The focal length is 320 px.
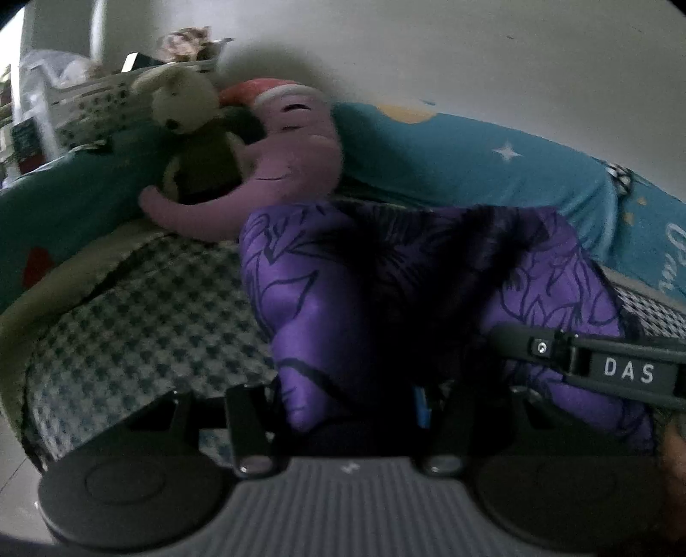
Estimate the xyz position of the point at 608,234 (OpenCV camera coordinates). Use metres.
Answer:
(0.401, -0.093, 0.367)

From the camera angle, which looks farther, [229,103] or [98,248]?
[229,103]

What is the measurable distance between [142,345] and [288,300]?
22.5 cm

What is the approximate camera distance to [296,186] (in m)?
0.383

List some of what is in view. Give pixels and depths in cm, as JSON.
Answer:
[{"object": "purple garment", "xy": [343, 291], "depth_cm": 11.5}, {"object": "pink plush toy", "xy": [291, 145], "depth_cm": 39.6}, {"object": "cream plush bear", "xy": [185, 102], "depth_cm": 35.0}, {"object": "checked bed cover", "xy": [142, 325], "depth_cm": 26.8}, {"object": "teal blanket", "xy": [471, 158], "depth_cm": 44.0}]

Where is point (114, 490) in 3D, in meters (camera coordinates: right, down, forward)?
(-0.046, 0.038, 0.041)

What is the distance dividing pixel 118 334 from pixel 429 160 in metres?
0.485

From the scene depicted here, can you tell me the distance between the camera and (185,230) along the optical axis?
1.237 feet

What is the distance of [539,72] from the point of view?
377 millimetres

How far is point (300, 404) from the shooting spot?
0.091 metres

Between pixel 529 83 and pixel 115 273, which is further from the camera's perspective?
pixel 529 83

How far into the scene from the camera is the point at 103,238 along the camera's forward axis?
33.9 centimetres

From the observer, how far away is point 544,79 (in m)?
0.380

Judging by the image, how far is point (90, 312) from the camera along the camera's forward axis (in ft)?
0.854

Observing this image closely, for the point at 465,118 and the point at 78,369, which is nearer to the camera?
the point at 78,369

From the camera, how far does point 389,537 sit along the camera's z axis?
3.9 centimetres

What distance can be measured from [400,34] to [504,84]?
0.211 m

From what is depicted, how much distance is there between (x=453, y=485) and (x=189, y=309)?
30.8 cm
